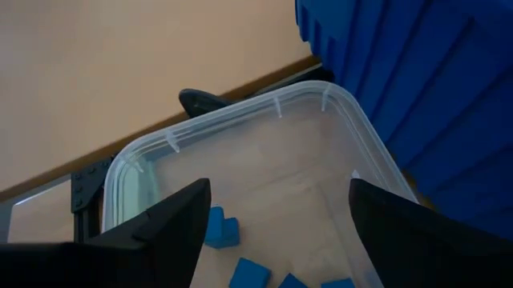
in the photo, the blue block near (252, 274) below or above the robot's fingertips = below
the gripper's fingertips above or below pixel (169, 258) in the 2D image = above
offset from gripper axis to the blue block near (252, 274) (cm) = 1.7 left; 15.0 down
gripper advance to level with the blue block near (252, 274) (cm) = 9.9
